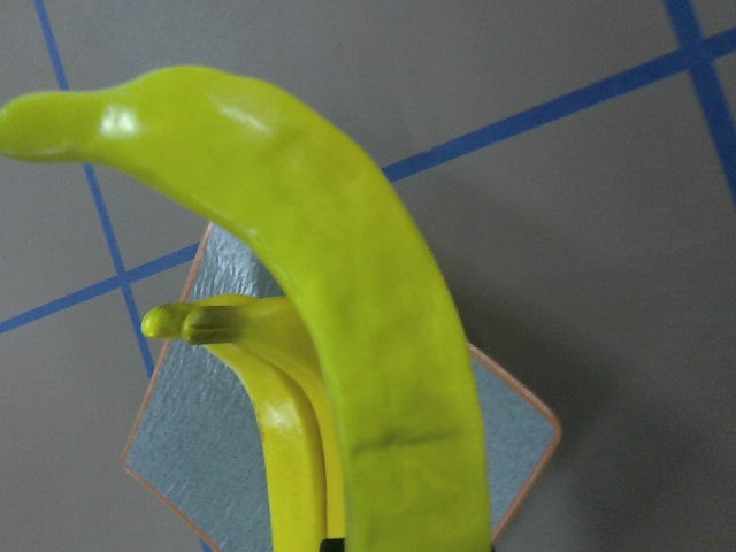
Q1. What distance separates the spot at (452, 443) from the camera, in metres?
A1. 0.129 m

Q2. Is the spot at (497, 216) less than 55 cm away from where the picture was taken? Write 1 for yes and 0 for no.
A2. 1

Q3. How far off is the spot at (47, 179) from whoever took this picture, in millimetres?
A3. 450 mm

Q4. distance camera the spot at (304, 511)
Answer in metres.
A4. 0.290 m

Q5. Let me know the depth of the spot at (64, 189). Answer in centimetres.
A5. 44.2 cm

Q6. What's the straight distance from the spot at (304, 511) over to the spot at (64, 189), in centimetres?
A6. 33.2 cm

